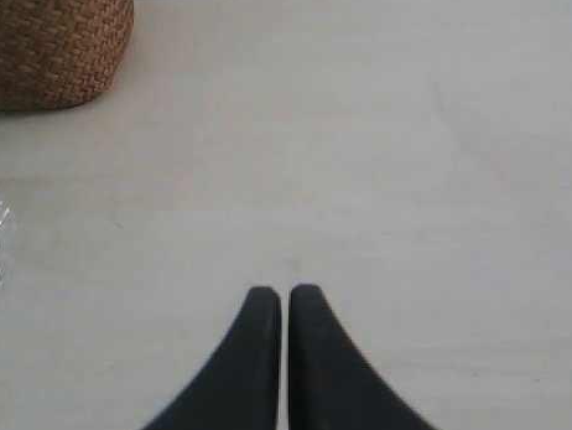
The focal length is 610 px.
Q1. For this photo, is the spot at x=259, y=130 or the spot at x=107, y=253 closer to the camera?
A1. The spot at x=107, y=253 is nearer.

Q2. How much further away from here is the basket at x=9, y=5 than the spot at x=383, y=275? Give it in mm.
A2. Close to 74 mm.

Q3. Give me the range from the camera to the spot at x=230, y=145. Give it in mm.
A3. 434 mm.

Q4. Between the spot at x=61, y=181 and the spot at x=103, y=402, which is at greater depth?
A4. I'd go with the spot at x=61, y=181.

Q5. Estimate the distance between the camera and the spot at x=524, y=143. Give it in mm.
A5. Looks like 412 mm.

